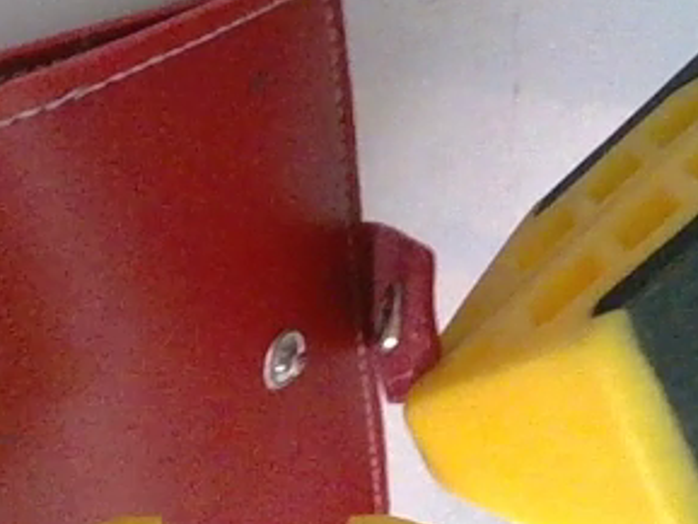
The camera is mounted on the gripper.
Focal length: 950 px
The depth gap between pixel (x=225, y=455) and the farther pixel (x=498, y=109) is 8 cm.
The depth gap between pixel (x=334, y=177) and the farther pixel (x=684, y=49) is 17 cm.
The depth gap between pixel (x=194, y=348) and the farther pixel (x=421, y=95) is 7 cm.
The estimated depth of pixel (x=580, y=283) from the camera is 11 cm.
